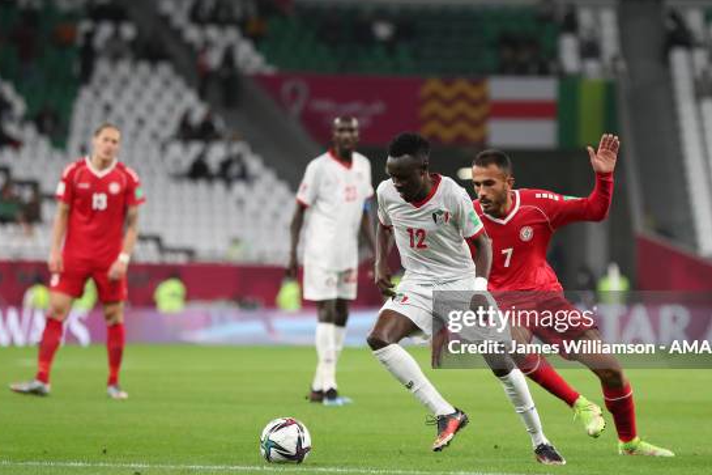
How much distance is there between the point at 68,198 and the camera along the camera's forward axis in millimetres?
28629

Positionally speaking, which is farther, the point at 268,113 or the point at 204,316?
the point at 268,113

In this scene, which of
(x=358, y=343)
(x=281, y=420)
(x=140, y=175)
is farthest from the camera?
(x=140, y=175)

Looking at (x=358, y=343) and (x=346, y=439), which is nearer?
(x=346, y=439)

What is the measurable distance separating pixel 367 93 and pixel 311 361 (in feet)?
96.8

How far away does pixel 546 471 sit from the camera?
59.0 feet

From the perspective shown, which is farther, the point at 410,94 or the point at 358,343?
the point at 410,94

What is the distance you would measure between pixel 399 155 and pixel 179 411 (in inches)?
291

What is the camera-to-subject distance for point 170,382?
3338 cm

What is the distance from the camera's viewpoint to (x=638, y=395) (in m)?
31.5

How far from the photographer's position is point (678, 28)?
75.1 m

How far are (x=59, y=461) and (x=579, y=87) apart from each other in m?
52.9

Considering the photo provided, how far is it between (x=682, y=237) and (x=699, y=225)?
1.35m

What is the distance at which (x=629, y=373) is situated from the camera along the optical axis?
1594 inches

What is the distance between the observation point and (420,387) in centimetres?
1976

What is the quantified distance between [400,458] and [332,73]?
52.2m

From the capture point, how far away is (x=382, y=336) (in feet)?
64.7

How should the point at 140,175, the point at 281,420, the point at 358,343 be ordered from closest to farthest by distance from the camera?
the point at 281,420, the point at 358,343, the point at 140,175

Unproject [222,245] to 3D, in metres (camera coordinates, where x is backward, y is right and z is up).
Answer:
(-63.50, -2.60, -0.15)

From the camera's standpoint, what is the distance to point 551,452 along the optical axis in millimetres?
18825

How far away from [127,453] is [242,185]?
153 feet

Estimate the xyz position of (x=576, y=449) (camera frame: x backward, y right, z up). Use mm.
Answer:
(-20637, 1399, -1341)

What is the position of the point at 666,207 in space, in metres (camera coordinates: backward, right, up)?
(-70.37, 6.72, 0.65)
